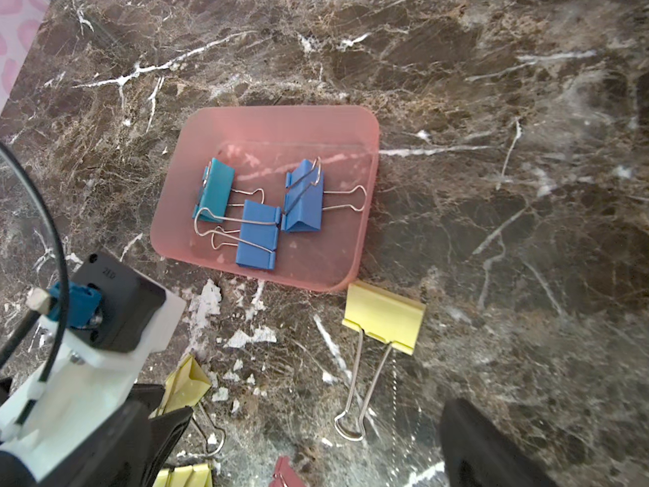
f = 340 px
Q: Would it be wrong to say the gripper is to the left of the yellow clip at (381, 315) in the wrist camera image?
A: no
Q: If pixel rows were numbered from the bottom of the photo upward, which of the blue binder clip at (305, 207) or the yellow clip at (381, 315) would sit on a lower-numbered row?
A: the yellow clip
